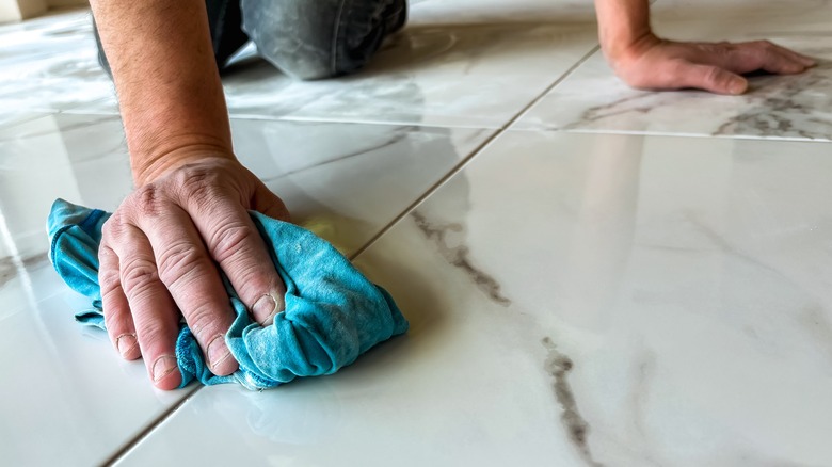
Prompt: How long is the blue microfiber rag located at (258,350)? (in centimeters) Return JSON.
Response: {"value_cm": 26.0}

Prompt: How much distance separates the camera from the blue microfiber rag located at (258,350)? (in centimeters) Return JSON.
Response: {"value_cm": 81.6}

